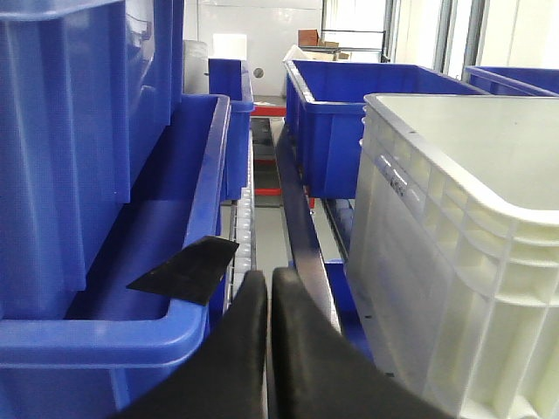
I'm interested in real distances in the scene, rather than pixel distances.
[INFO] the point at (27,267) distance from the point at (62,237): 24 mm.
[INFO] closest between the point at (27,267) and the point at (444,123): The point at (27,267).
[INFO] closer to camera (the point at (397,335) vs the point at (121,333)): The point at (121,333).
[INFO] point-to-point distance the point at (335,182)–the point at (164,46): 355 mm.
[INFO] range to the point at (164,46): 481 mm.
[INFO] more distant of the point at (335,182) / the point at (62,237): The point at (335,182).
